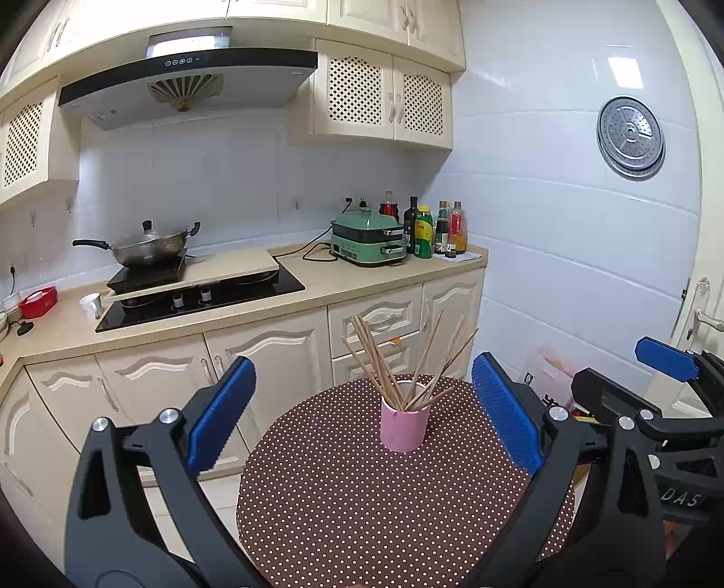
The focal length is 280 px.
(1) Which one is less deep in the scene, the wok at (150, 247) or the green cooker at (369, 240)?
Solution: The wok
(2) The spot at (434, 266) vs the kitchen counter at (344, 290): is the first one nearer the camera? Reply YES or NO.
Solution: NO
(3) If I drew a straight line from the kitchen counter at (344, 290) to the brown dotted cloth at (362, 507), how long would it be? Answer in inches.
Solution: 26.1 in
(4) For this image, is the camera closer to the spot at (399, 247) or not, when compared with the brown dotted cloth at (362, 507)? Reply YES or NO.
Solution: NO
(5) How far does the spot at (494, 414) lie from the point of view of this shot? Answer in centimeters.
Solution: 8.3 cm
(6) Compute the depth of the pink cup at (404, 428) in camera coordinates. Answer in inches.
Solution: 15.2 in
